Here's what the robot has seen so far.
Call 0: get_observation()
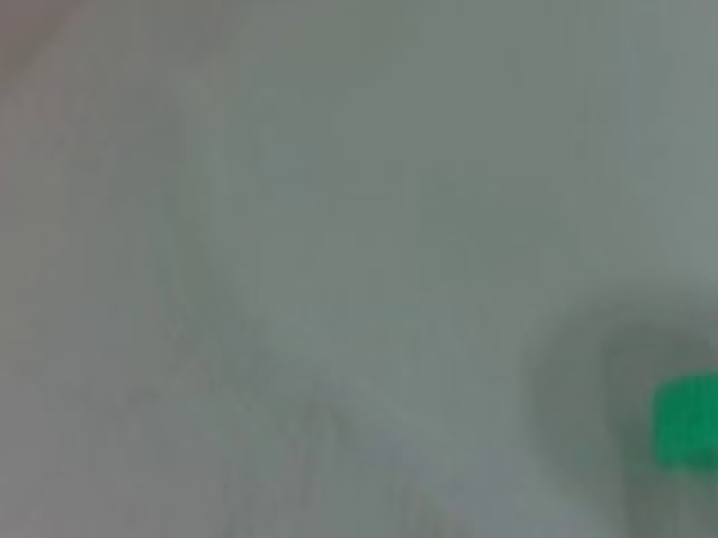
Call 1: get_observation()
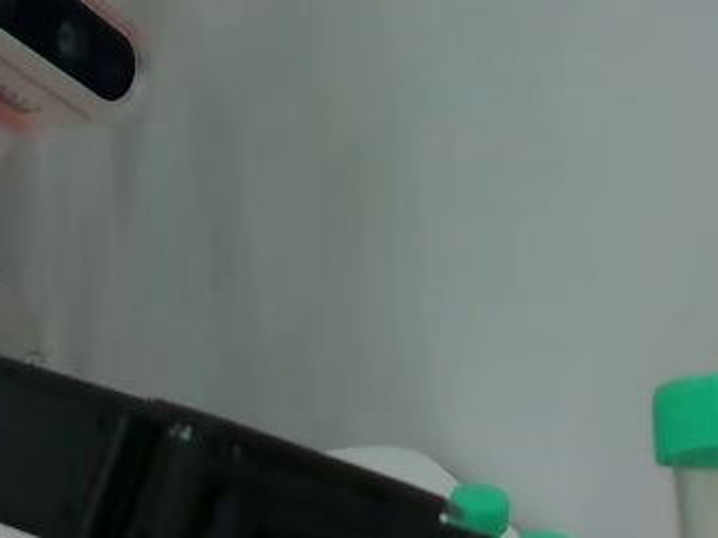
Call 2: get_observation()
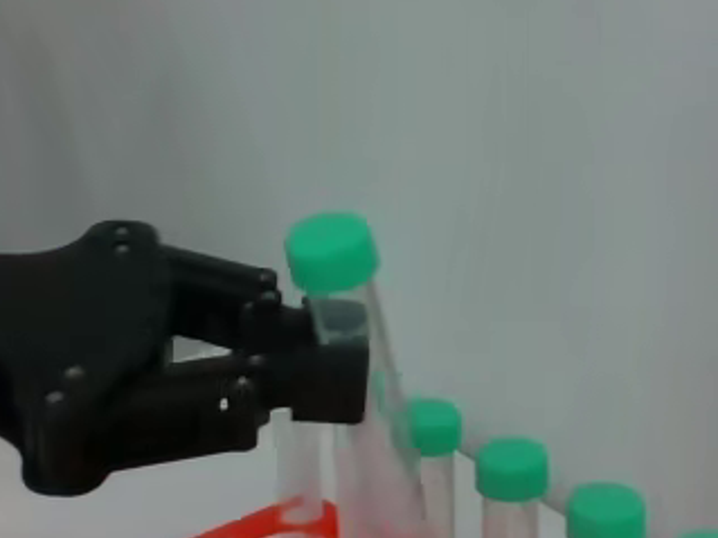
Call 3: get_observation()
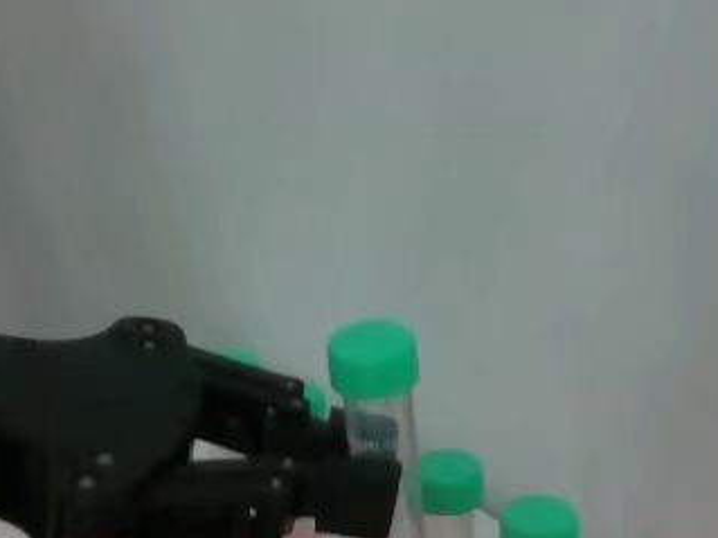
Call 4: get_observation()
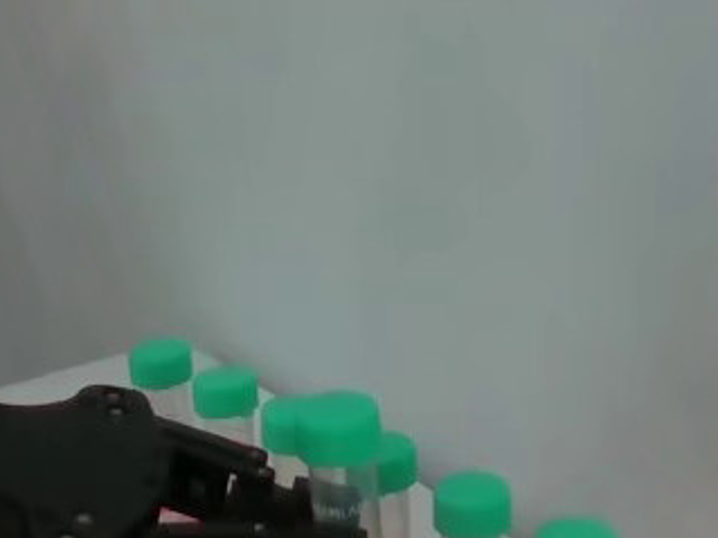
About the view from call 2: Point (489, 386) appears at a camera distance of 21.6 inches.
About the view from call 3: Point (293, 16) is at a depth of 22.3 inches.
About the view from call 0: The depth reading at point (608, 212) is 8.5 inches.
